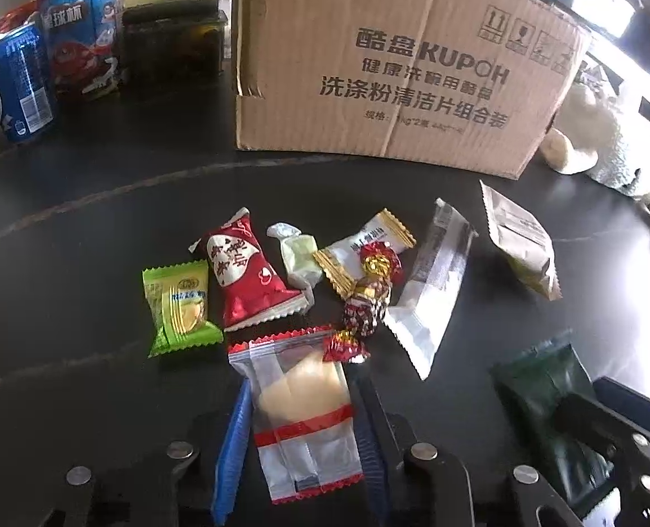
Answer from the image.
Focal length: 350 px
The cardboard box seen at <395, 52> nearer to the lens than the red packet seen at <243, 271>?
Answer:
nope
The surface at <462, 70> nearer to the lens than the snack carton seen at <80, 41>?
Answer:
yep
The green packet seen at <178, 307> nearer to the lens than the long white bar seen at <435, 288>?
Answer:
yep
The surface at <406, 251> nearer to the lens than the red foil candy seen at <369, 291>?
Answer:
nope
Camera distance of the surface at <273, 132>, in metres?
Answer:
about 0.211 m
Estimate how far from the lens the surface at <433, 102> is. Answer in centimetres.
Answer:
about 20.1 cm
